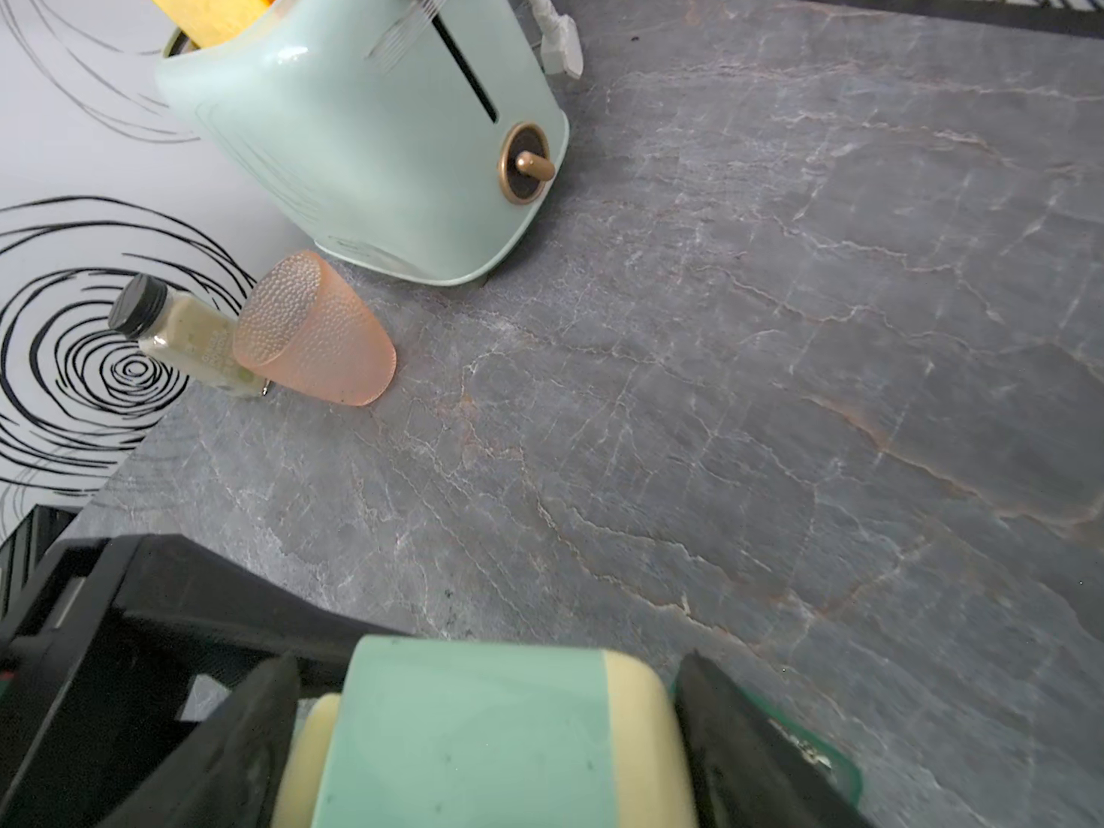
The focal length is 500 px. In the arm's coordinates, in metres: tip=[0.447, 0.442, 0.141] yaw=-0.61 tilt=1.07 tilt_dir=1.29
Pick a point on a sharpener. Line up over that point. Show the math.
Sharpener: at (465, 760)
Going straight down, the gripper lands at: (488, 684)
Offset right in the picture ≈ 0.001 m
Offset up in the picture ≈ -0.010 m
Picture right, in the arm's axes = (cos(yaw), sin(yaw)) = (cos(-0.61), sin(-0.61)) = (0.820, -0.573)
Picture up, in the arm's axes = (-sin(yaw), cos(yaw)) = (0.573, 0.820)
Move = offset right * picture right + offset up * picture up = 0.001 * (0.820, -0.573) + (-0.010) * (0.573, 0.820) = (-0.005, -0.009) m
New position = tip + move = (0.447, 0.442) + (-0.005, -0.009) = (0.442, 0.433) m
Length of the move = sqrt((-0.005)^2 + (-0.009)^2) = 0.010 m
Lined up already (within 0.02 m)? 0.010 < 0.02, so yes
